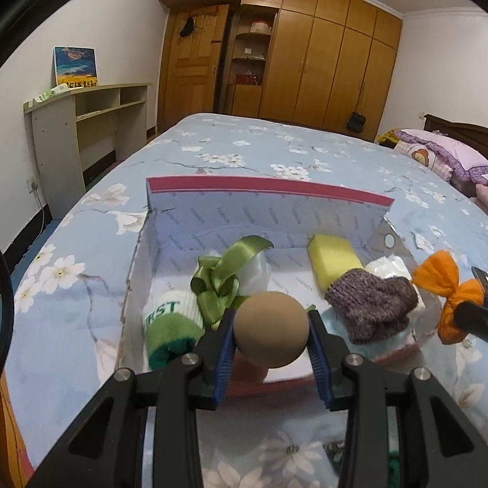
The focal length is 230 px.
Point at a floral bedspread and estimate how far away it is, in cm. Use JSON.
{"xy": [269, 441], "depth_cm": 12.5}
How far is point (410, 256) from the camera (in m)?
0.23
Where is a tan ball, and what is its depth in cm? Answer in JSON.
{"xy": [271, 326], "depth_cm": 9.3}
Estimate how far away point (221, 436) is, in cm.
12.3
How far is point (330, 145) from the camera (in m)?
0.89
